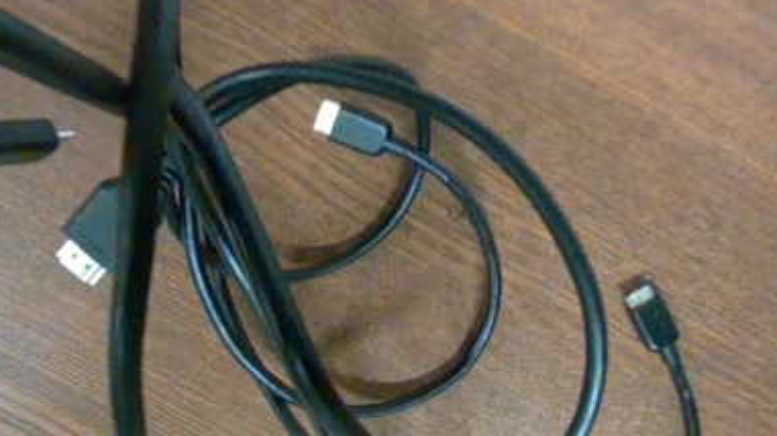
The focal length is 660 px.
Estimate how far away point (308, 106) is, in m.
0.279
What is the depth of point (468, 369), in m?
0.282
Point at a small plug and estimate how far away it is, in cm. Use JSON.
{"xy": [351, 127], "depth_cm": 26.9}
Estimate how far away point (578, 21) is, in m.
0.286
